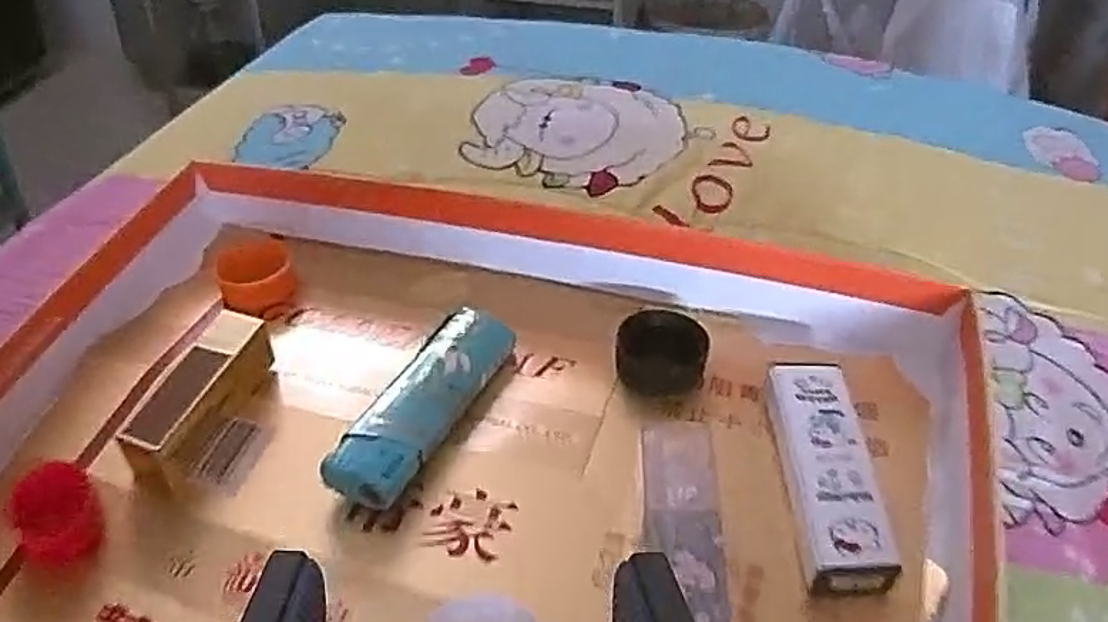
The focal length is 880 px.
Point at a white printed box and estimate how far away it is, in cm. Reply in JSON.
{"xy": [831, 500], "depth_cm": 22.0}
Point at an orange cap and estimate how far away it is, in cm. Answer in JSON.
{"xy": [254, 275], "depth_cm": 32.6}
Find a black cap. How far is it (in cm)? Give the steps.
Location: (664, 353)
Endpoints: (614, 350), (707, 366)
Apparent size = sqrt((707 - 614)^2 + (366 - 350)^2) = 94 px
Physical size: about 2.9 cm
Depth = focal length * physical size / apparent size = 880 * 2.9 / 94 = 27.1 cm
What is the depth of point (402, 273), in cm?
32.5
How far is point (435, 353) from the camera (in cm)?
27.1
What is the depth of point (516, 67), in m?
0.474
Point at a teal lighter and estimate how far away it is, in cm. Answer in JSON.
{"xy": [417, 417], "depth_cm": 25.3}
